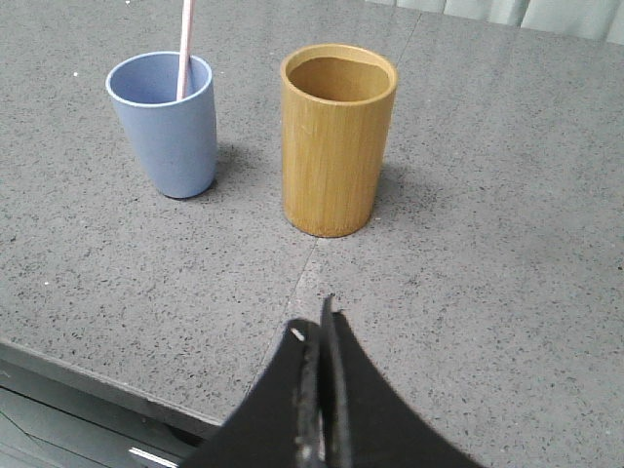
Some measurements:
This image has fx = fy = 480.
* **depth to the point at [75, 198]:** 42.8cm.
* **depth to the point at [576, 393]:** 31.7cm.
* **depth to the point at [173, 375]:** 31.8cm.
* **depth to the point at [427, 334]:** 34.4cm.
* **depth to the point at [197, 387]:** 31.3cm.
* **depth to the point at [201, 33]:** 64.7cm.
* **the point at [428, 49] camera distance:** 63.3cm.
* **true distance the point at [427, 334] to the point at [173, 375]:** 17.7cm.
